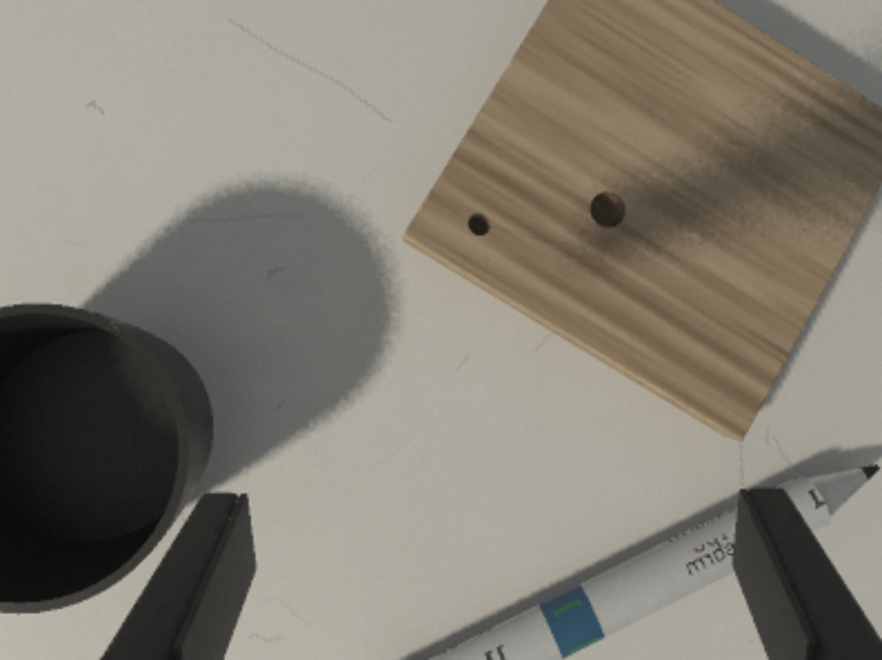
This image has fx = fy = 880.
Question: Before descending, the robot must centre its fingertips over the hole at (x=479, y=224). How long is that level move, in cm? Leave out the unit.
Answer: 5

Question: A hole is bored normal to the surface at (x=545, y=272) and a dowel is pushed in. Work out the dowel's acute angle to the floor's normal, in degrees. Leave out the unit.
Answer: 0

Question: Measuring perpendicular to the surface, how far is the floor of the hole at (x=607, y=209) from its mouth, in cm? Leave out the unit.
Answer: 1

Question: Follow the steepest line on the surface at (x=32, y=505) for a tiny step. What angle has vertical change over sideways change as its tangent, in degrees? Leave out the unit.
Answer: 1

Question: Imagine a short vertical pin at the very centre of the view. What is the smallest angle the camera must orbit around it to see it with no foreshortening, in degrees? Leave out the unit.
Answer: 87

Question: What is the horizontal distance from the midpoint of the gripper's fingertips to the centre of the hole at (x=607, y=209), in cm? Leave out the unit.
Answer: 6

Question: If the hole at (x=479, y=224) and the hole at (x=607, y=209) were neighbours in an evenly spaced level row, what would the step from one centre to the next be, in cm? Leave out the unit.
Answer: 3

